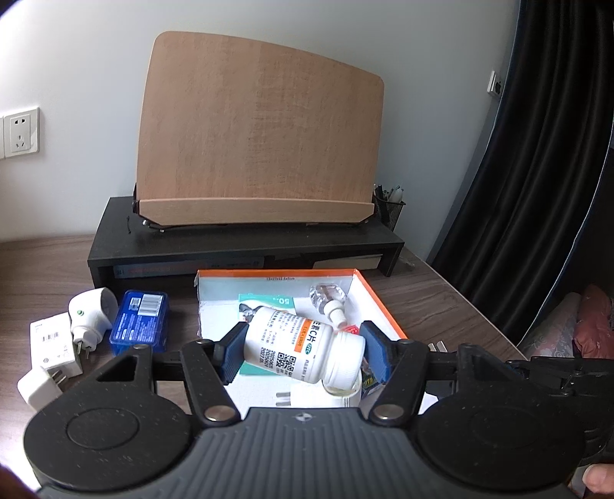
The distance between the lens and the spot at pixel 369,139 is 46.4 cm.
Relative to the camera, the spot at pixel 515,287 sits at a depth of 71.5 cm.
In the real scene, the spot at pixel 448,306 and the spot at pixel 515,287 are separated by 44.7 cm, point to point.
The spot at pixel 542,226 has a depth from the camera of 61.9 cm.
